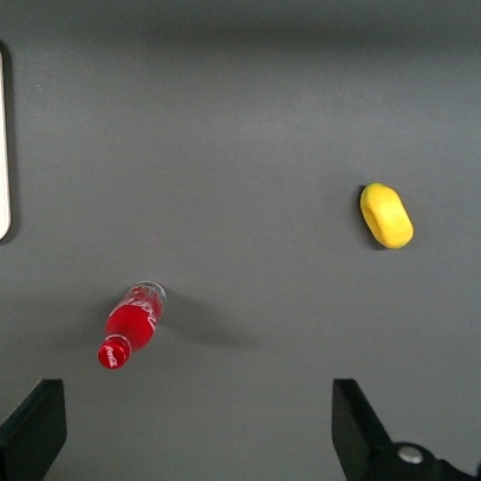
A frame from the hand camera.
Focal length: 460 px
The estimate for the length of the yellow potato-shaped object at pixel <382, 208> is eighty-eight millimetres.
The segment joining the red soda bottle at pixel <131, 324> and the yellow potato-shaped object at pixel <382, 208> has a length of three hundred twenty-one millimetres.
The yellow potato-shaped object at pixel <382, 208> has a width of forty-nine millimetres.
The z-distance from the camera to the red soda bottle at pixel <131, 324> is four hundred seventy-seven millimetres.
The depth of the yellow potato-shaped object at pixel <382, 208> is five hundred forty-seven millimetres.
